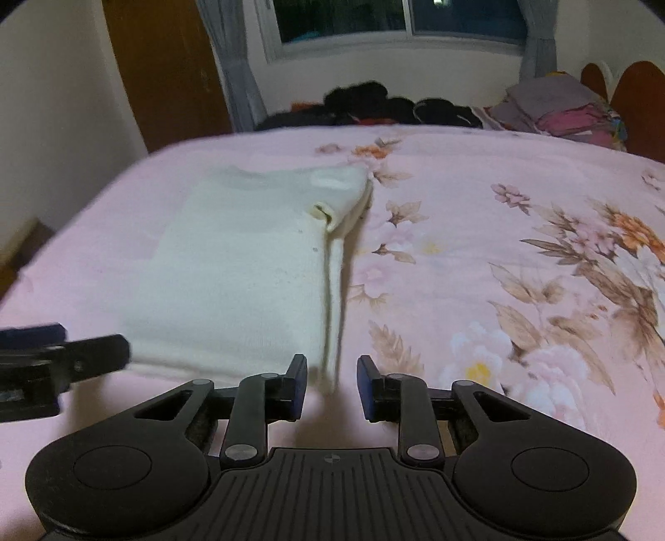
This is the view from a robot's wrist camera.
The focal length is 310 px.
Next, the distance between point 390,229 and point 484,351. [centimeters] 15.4
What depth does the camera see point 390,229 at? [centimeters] 29.8
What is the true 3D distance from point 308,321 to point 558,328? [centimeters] 18.7
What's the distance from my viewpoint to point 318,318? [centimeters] 19.1
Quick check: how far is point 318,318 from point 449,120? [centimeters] 122.7
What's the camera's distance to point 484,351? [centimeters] 19.1
